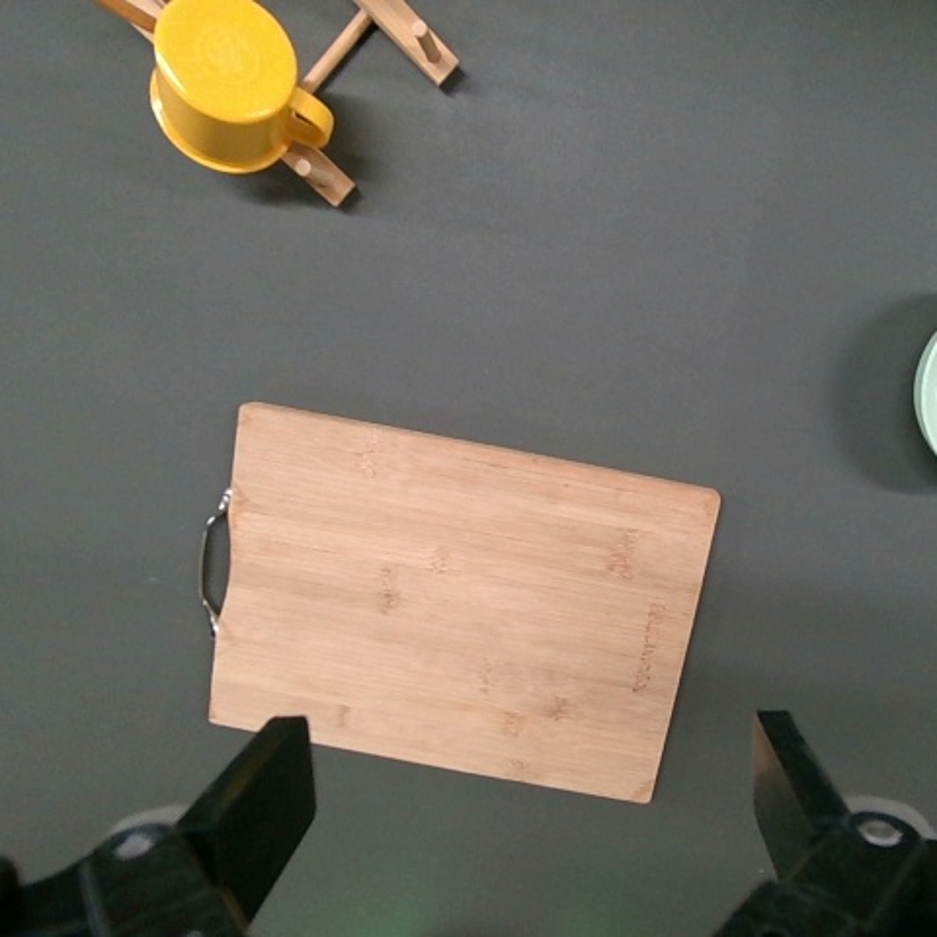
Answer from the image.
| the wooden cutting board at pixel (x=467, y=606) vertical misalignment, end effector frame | down 6 centimeters |
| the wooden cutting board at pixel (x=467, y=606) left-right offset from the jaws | left 7 centimeters |
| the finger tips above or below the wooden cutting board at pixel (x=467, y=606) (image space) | below |
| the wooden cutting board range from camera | 53 centimeters |
